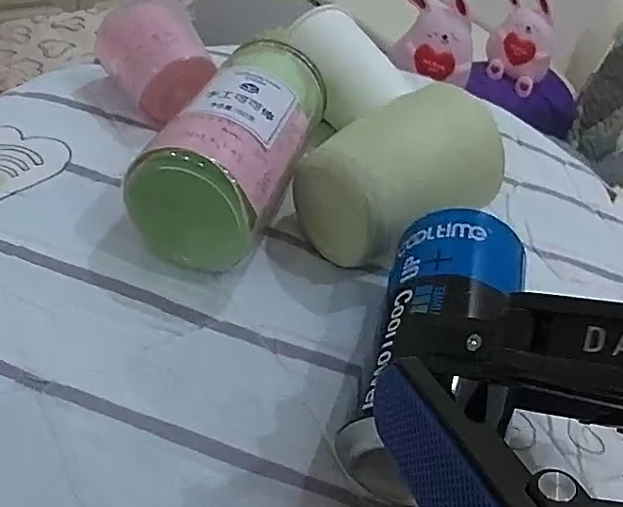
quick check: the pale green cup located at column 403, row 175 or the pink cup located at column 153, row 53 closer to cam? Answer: The pale green cup.
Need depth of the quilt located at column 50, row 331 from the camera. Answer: 22.2 centimeters.
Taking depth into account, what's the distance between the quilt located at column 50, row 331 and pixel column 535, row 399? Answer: 20.3 centimeters.
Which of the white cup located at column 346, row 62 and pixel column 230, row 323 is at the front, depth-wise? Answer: Pixel column 230, row 323.
